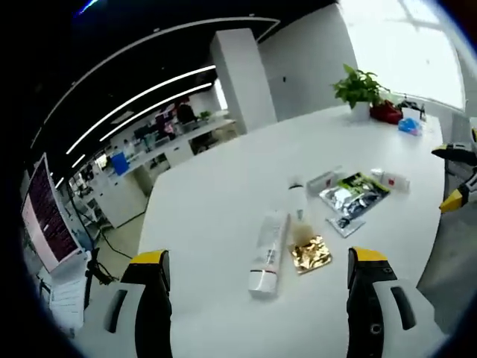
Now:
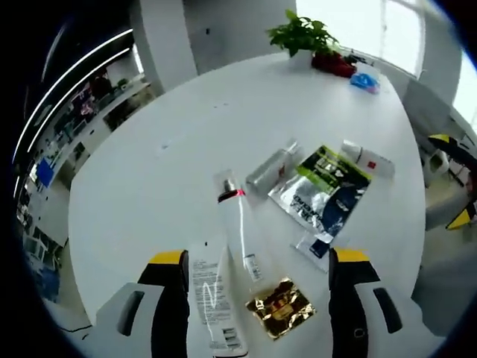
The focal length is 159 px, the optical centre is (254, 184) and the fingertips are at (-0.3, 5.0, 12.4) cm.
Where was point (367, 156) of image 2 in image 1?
[388, 176]
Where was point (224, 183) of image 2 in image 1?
[294, 181]
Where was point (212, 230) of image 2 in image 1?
[281, 207]
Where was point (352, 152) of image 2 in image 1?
[377, 175]
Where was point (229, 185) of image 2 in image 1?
[296, 182]
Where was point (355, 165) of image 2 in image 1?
[379, 183]
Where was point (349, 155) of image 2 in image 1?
[376, 177]
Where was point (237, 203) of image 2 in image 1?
[299, 190]
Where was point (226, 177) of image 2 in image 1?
[295, 178]
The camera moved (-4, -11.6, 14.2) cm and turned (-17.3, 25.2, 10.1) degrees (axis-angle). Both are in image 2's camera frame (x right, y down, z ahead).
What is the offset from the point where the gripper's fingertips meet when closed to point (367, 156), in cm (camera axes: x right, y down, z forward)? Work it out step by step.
In image 1: (388, 176)
Lens distortion: too large to triangulate
Estimated depth: about 22.7 cm
Right of the camera: about 20.3 cm
Down from the camera: about -5.0 cm
Offset = (right, down, depth) - fingertips = (20.3, -5.0, 22.7) - (-0.3, 5.0, 12.4) = (20.6, -10.0, 10.3) cm
Between the fingers? no
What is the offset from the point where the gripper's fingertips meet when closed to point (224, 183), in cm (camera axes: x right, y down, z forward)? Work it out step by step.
In image 1: (294, 181)
Lens distortion: small
Corrected for the turn = (294, 181) rotated by (17.3, -25.2, -10.1) degrees = (217, 130)
Shift in y = 130 - 183 = -53 px
Pixels from centre = 130 - 184 = -54 px
Depth = (focal length * move down - pixels from centre * move ahead) / shift = (159 * (-11.6) - (-54) * 14.2) / (-53) = (-1844.4 - (-766.8)) / (-53) = -1077.6 / (-53) = 20.3 cm
Right of the camera = (x - centre x) * depth / focal length = (224 - 254) * 20.3 / 159 = -3.8 cm
Down from the camera = (y - centre y) * depth / focal length = (183 - 184) * 20.3 / 159 = -0.1 cm
Offset = (right, down, depth) - fingertips = (-3.8, -0.1, 20.3) - (-0.3, 5.0, 12.4) = (-3.5, -5.1, 7.9) cm
Between the fingers? no
